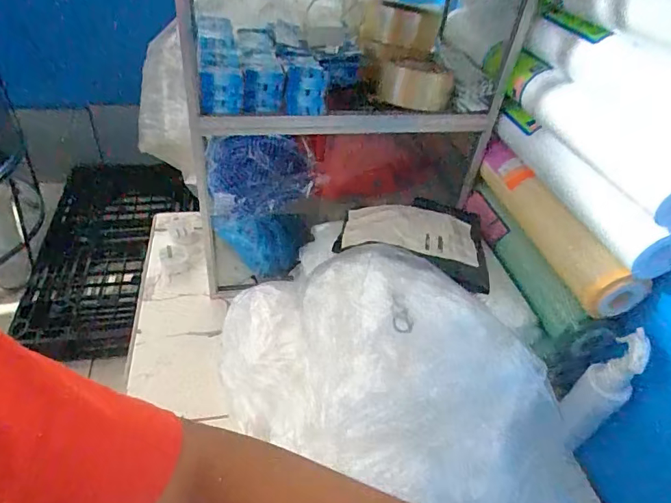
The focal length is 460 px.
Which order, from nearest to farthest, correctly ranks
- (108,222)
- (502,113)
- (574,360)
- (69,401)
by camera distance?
(69,401), (574,360), (502,113), (108,222)

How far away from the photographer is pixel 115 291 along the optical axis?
178.7 cm

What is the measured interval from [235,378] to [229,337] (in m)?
0.053

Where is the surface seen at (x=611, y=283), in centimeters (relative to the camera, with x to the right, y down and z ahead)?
(29.3, 3.4, 49.5)

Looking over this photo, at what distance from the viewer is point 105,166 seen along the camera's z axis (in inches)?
90.76

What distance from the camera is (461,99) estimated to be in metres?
0.676

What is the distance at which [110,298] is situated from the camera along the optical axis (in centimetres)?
176.9

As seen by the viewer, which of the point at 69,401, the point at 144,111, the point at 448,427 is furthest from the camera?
the point at 144,111

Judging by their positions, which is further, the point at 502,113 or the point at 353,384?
the point at 502,113

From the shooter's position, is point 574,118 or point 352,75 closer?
point 574,118

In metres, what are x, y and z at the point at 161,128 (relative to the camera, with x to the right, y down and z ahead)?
(-0.348, -0.245, 0.903)

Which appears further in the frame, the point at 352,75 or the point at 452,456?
the point at 352,75

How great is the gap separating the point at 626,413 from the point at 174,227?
30.22 inches

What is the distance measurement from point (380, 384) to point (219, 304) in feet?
1.380

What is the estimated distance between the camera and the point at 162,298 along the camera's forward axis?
2.562 feet

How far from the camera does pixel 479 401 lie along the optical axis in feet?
1.280

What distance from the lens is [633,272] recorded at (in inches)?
18.96

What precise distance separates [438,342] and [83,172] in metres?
2.453

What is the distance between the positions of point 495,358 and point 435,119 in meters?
0.387

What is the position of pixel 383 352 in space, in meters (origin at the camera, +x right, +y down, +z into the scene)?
(0.045, 0.095, 0.432)

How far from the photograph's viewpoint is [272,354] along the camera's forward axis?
557 millimetres

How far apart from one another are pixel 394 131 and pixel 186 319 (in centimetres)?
44.5

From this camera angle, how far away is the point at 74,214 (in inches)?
81.85
